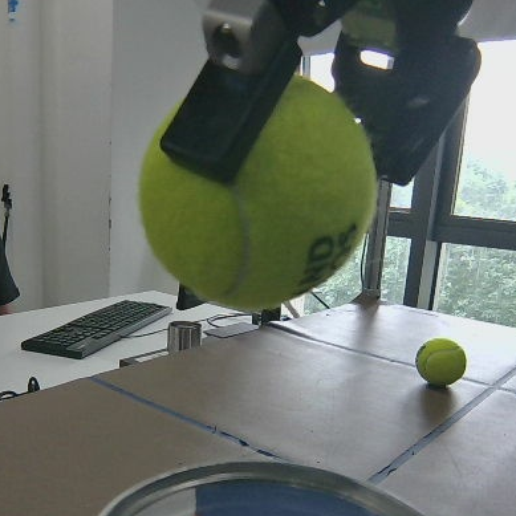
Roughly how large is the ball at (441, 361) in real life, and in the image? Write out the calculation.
Physical size ≈ 6.5 cm
Edges: (441, 338), (441, 386)
Size in the image = 386 − 338 = 48 px
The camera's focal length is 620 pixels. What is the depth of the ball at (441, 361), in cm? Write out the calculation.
Depth = focal length × physical size / size in the image = 620 × 6.5 / 48 = 84.0 cm
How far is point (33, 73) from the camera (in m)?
2.510
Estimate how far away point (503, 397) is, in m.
0.833
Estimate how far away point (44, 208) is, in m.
2.646
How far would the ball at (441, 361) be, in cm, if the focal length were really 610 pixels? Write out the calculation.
Depth = focal length × physical size / size in the image = 610 × 6.5 / 48 = 82.6 cm
